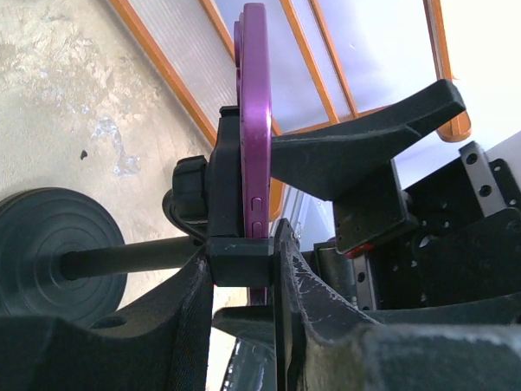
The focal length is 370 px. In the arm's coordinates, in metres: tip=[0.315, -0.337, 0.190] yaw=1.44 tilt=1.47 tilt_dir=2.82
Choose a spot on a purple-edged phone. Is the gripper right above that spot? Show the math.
Purple-edged phone: at (251, 33)
Going straight down, the gripper lands at: (4, 298)
Offset right in the image ~ -0.058 m (measured in the arm's xy plane; from this camera angle, the point appears right of the landing spot)
Offset up in the image ~ 0.044 m
Image right, in the arm's axes = (cos(yaw), sin(yaw)) = (cos(1.44), sin(1.44)) = (0.130, 0.991)
Image up, in the arm's axes = (-sin(yaw), cos(yaw)) = (-0.991, 0.130)
Move = offset right * image right + offset up * image up = -0.058 * (0.130, 0.991) + 0.044 * (-0.991, 0.130) = (-0.051, -0.052) m
Target = tip + move = (0.315, -0.337) + (-0.051, -0.052) = (0.264, -0.389) m
Distance to move = sqrt((-0.051)**2 + (-0.052)**2) = 0.073 m
Lined up (within 0.02 m)? 0.073 >= 0.02, so no
